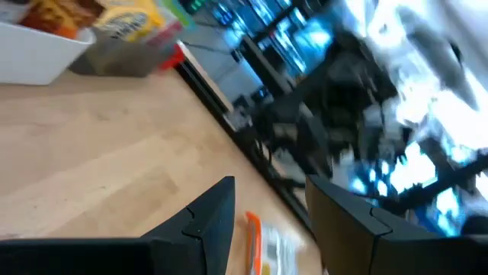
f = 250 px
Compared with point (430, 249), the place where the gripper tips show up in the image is higher.
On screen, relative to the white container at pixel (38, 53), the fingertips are lower.
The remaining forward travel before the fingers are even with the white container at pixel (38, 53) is 0.166m.
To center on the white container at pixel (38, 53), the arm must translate left.
